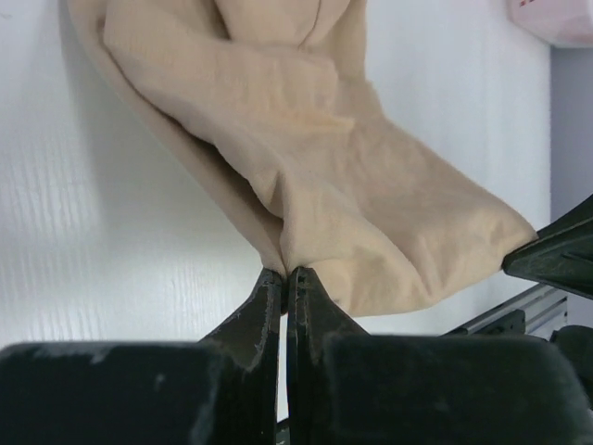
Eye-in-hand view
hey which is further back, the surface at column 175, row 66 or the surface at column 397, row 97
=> The surface at column 397, row 97.
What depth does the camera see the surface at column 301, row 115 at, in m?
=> 0.274m.
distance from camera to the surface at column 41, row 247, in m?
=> 0.218m.
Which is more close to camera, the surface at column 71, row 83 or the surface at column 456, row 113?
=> The surface at column 71, row 83.
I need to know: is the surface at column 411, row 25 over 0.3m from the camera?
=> Yes.
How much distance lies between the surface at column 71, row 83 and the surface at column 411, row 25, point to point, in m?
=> 0.341m.
